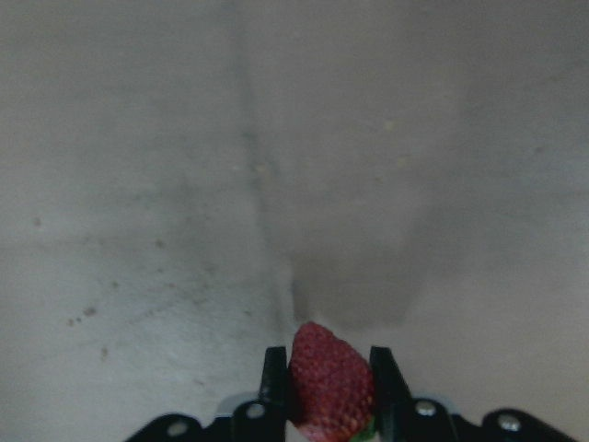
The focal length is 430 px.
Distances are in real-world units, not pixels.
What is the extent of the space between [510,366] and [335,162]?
0.11 meters

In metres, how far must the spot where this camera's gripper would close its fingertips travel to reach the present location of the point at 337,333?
0.02

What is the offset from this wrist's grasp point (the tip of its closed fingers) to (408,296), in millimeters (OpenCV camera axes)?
(32, -28, 9)

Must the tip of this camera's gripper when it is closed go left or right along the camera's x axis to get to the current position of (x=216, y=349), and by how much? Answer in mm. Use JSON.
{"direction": "left", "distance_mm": 44}

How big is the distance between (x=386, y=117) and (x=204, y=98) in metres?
0.07

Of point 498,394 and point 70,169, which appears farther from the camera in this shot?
point 498,394

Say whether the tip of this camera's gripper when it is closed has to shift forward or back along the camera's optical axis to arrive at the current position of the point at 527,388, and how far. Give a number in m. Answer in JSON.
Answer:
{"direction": "forward", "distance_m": 0.019}

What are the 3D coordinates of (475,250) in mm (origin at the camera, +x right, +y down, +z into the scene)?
(70, 11, 166)

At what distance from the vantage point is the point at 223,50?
149mm

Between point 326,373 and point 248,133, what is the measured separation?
8.7 cm

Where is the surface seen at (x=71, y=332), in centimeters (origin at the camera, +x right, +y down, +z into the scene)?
(-9.1, 4.5, 17.3)

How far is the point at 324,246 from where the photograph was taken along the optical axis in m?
0.17

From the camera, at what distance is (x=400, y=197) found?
0.16 m

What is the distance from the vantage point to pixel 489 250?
0.544 feet

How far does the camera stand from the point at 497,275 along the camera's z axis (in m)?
0.17

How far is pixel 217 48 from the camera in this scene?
0.15m

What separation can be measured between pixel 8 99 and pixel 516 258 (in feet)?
0.65

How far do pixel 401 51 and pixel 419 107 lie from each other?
0.80 inches

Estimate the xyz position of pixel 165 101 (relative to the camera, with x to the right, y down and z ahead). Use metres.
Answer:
(-0.047, -0.043, 0.153)

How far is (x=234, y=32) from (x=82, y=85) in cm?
5.7

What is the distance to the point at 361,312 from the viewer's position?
0.17 metres

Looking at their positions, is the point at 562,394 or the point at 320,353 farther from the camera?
the point at 562,394

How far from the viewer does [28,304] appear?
0.559 ft

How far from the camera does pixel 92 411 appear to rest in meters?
0.18
